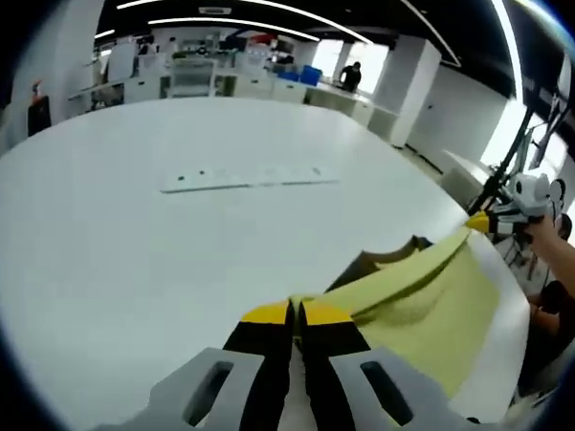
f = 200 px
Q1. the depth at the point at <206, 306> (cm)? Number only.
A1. 14.9

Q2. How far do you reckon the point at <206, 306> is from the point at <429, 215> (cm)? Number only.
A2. 42.5

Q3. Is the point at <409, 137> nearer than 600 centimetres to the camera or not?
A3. Yes

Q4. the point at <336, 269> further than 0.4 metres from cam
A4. No

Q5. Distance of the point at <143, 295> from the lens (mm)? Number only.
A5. 136

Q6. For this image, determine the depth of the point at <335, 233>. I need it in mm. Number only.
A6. 249

